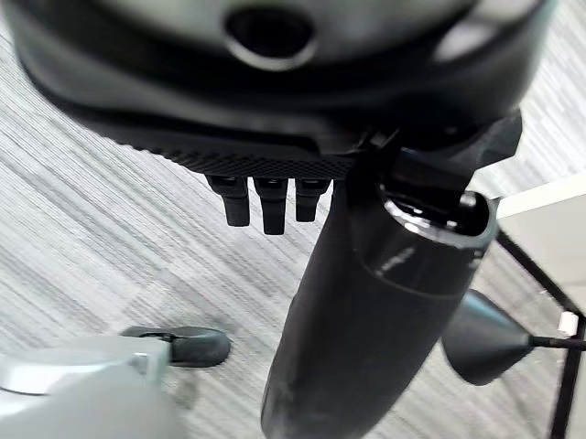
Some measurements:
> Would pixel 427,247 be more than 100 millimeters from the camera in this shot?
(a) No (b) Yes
(a)
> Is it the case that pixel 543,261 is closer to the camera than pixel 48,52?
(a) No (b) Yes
(a)
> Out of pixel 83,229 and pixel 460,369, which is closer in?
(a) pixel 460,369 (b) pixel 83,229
(b)
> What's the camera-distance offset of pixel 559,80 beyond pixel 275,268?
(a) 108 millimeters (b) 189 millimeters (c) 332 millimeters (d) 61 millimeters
(c)
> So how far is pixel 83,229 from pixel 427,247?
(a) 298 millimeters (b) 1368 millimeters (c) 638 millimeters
(c)
